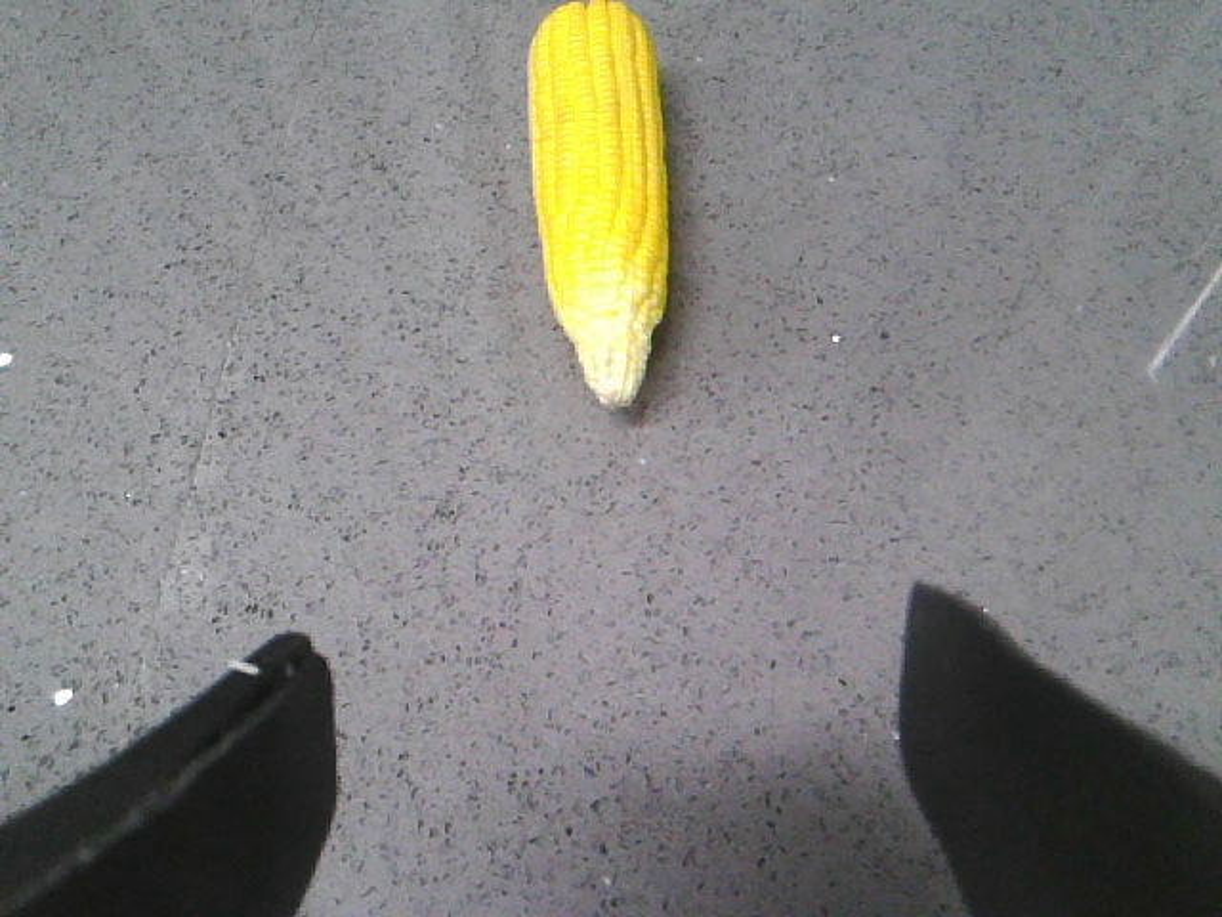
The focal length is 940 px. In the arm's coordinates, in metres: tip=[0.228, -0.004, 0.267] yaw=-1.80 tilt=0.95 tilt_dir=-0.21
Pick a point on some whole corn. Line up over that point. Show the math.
Whole corn: pixel (604, 184)
Where the gripper would land: (647, 895)
Gap right in the image ≈ -0.007 m
Gap up in the image ≈ 0.212 m
Image right, in the arm's axes = (cos(yaw), sin(yaw)) = (cos(-1.80), sin(-1.80)) = (-0.227, -0.974)
Image up, in the arm's axes = (-sin(yaw), cos(yaw)) = (0.974, -0.227)
Move = gap right × image right + gap up × image up = -0.007 × (-0.227, -0.974) + 0.212 × (0.974, -0.227) = (0.208, -0.041) m
Target = tip + move = (0.228, -0.004) + (0.208, -0.041) = (0.436, -0.045) m
Length of the move = √(0.208² + (-0.041)²) = 0.212 m
Lined up before moving (within 0.02 m)? 0.212 ≥ 0.02, so no
